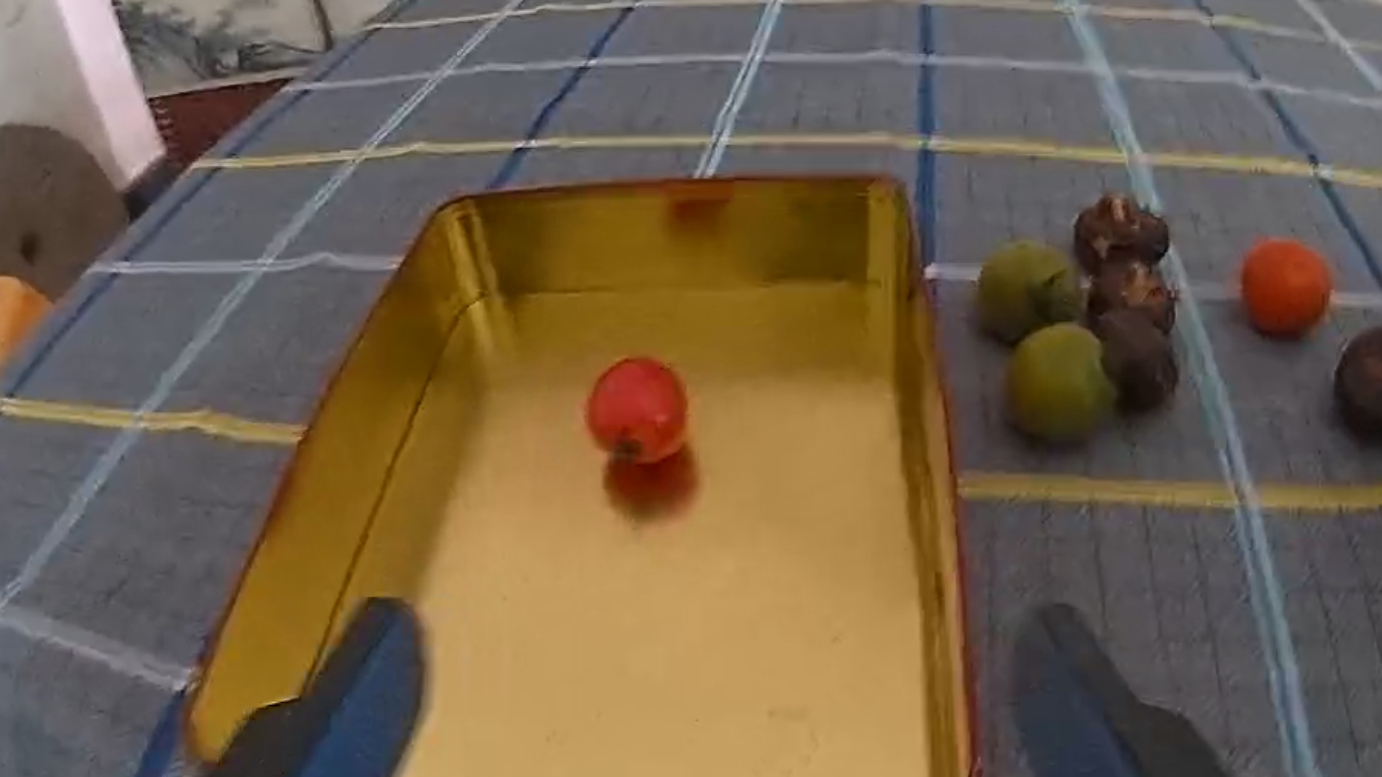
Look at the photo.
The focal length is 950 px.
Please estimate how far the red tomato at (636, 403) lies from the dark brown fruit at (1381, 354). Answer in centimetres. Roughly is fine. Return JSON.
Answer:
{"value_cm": 26}
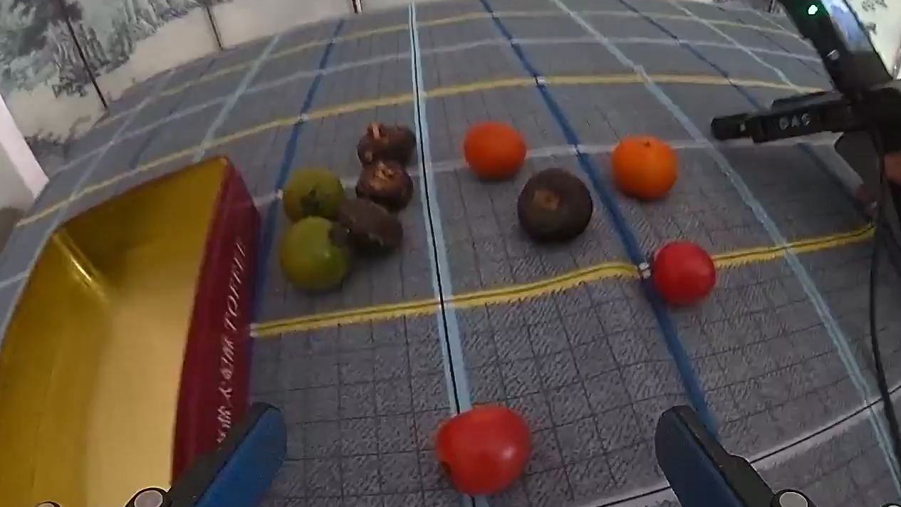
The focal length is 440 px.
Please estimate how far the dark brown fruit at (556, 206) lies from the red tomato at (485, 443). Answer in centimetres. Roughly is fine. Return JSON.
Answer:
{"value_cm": 14}
